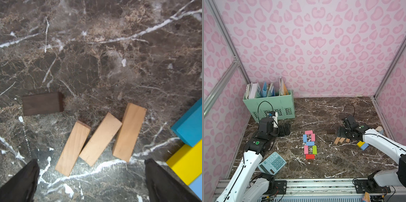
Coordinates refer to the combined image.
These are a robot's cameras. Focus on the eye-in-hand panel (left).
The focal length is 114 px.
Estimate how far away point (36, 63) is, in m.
0.19
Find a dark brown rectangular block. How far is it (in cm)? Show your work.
Pixel: (43, 103)
Edge pixels: (22, 106), (63, 101)
Size in the image = sqrt((63 - 22)^2 + (106 - 101)^2) = 41 px
Actual size: about 6.3 cm
Depth = focal length * actual size / size in the image = 114 * 6.3 / 41 = 17.5 cm
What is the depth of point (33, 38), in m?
0.19
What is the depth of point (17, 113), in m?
0.19
